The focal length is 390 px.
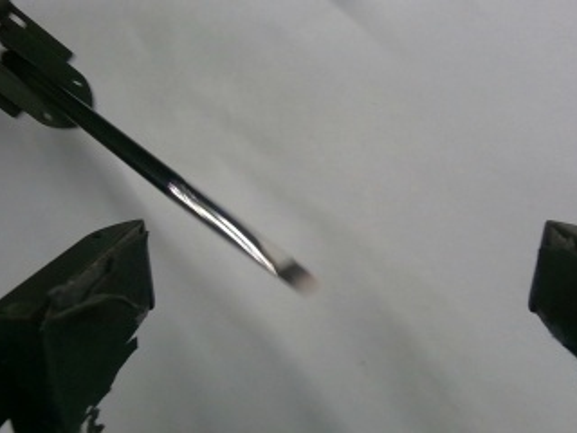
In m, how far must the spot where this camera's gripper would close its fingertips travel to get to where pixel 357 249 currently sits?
0.075

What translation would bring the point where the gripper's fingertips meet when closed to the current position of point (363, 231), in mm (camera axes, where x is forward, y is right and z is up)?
(74, 23, -1)

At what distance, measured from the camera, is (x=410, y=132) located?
202 mm

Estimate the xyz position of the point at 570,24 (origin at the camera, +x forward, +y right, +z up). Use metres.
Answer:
(0.215, 0.160, 0.109)

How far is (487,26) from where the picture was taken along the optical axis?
222mm

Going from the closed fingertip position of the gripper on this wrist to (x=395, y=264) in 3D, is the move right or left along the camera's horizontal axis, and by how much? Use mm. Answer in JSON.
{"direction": "right", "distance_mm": 36}

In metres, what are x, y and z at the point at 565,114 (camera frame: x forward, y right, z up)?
(0.196, 0.143, 0.053)

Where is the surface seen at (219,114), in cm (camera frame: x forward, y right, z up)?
(22.1, -3.9, 5.7)

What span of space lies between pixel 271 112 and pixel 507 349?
0.162 m

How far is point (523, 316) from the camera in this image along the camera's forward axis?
6.44 inches

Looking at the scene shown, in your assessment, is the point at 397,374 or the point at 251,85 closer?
the point at 397,374

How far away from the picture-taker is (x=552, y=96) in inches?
7.88

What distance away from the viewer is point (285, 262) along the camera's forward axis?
0.185 meters

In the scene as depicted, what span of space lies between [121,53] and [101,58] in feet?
0.042

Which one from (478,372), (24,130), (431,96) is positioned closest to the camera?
(478,372)

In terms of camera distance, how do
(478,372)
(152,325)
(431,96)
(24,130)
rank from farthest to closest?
1. (24,130)
2. (431,96)
3. (152,325)
4. (478,372)

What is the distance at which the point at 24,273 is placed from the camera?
20.0 cm

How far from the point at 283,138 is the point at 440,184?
8.4 centimetres

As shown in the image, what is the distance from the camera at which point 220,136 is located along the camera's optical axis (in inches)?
8.49

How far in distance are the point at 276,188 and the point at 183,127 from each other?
0.067 m

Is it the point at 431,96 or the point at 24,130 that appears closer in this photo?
the point at 431,96

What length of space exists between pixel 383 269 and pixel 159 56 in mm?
184

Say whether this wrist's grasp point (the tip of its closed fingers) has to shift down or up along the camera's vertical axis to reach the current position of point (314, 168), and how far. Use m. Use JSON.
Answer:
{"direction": "up", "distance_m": 0.031}

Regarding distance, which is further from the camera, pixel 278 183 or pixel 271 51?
pixel 271 51

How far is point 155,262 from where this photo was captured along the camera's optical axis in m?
0.194

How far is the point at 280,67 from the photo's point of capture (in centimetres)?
22.8

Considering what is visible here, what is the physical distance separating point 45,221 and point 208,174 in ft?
0.292
